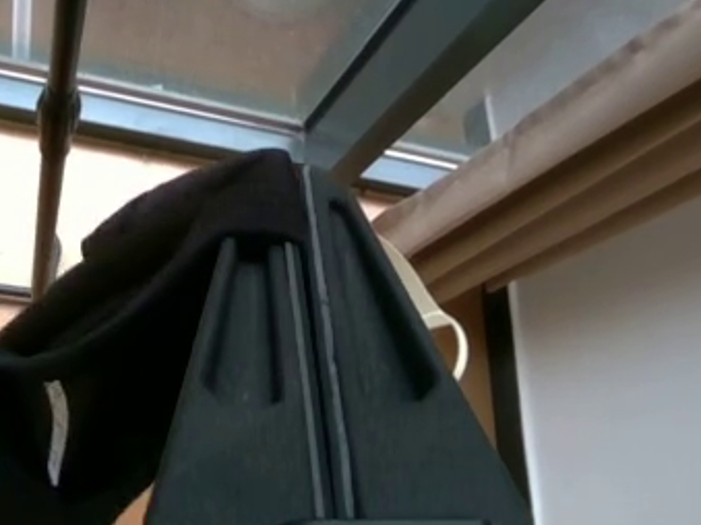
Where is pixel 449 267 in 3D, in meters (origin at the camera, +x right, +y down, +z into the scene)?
(0.179, 0.007, 1.312)

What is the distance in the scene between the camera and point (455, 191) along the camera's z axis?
119.5 cm

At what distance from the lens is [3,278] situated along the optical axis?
43.66 inches

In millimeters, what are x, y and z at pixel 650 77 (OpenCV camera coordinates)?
(370, -234, 899)

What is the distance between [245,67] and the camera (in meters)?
1.309

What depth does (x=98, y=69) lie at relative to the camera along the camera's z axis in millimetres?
1274

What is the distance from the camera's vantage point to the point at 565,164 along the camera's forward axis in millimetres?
1059

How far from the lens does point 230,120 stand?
1.415m

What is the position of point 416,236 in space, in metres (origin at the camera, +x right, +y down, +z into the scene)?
(0.118, -0.051, 1.296)

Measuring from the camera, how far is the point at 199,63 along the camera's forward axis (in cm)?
128.3

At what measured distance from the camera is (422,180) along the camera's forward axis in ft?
4.883

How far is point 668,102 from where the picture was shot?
3.042 ft
